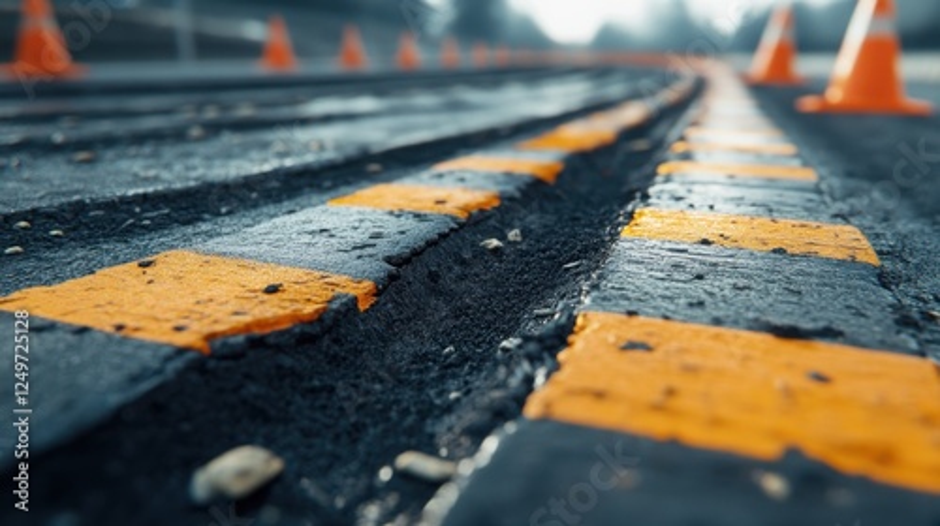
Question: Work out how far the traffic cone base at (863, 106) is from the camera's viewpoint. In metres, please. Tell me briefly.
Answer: Roughly 2.10m.

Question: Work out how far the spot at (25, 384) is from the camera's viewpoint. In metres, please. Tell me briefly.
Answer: Roughly 0.54m.

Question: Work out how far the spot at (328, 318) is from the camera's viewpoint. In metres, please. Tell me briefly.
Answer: Roughly 0.63m.

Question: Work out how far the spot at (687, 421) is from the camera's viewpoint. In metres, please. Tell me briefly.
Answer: Roughly 0.50m.

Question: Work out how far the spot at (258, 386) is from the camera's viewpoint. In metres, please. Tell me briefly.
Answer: Roughly 0.57m.

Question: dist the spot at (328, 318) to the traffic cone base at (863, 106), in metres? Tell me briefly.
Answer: My estimate is 1.84m.

